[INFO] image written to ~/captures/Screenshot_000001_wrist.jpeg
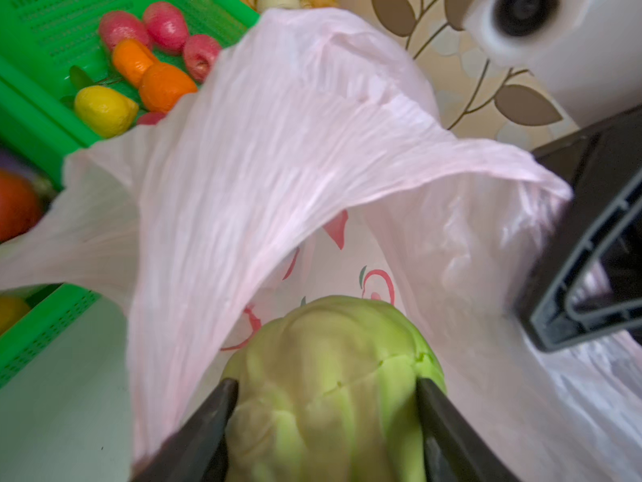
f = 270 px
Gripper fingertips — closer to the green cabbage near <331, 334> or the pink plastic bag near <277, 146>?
the green cabbage
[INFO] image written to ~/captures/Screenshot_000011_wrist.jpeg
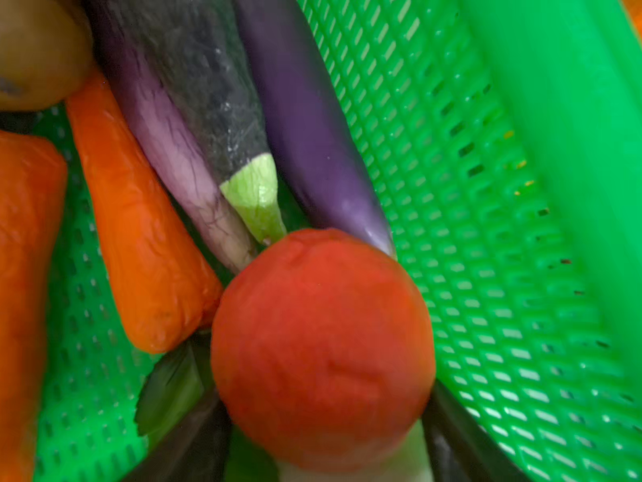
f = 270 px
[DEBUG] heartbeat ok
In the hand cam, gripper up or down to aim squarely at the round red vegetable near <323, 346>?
up
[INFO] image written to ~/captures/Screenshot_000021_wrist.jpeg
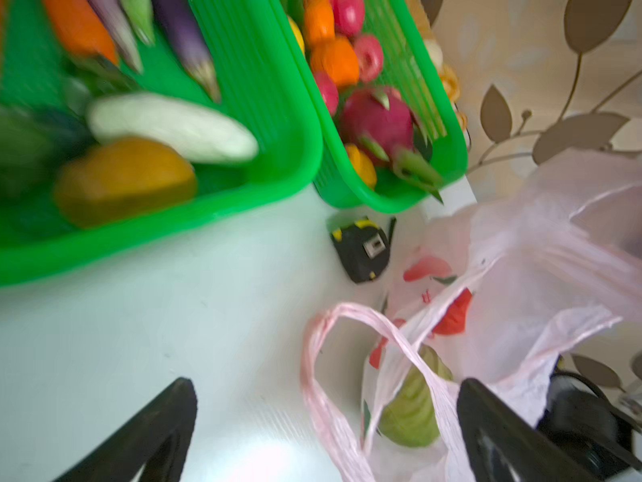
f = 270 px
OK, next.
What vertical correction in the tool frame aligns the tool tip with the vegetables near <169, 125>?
up 69 millimetres
